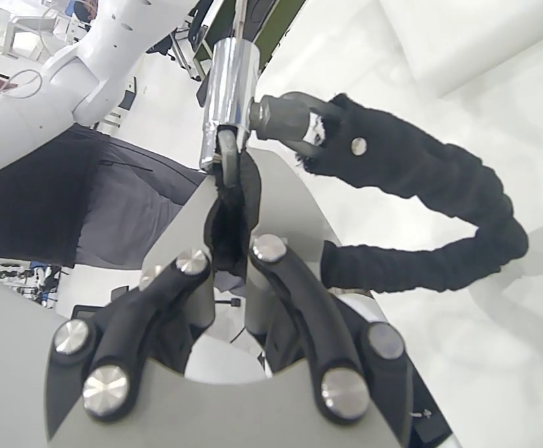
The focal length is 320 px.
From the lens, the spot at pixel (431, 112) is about 14 inches away.
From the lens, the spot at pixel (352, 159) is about 5 inches away.
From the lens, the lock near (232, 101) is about 4 inches away.
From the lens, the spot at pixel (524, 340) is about 11 inches away.
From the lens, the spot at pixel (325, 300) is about 3 inches away.
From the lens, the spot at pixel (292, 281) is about 3 inches away.
